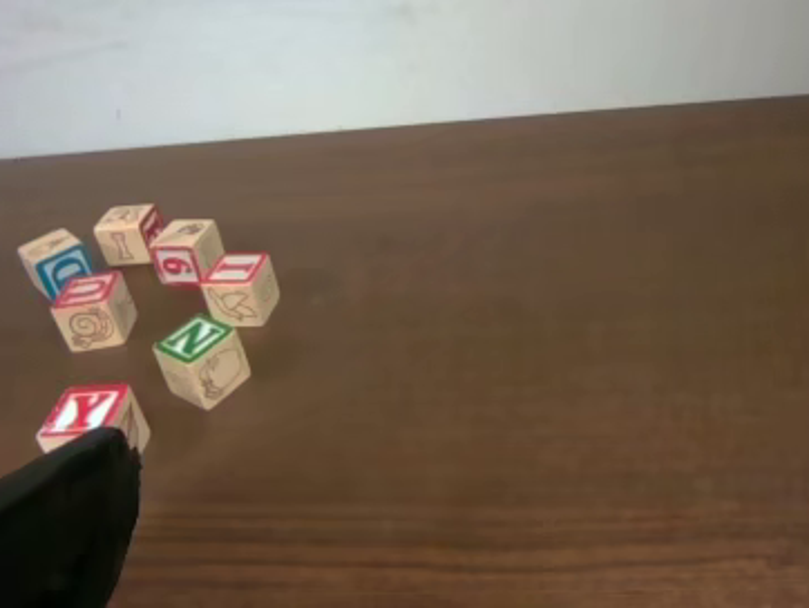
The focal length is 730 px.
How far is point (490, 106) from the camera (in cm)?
63.2
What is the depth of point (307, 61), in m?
0.615
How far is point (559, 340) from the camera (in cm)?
37.6
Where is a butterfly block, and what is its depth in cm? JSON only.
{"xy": [200, 354], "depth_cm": 34.3}
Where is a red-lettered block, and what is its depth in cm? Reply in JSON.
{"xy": [94, 405], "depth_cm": 31.8}
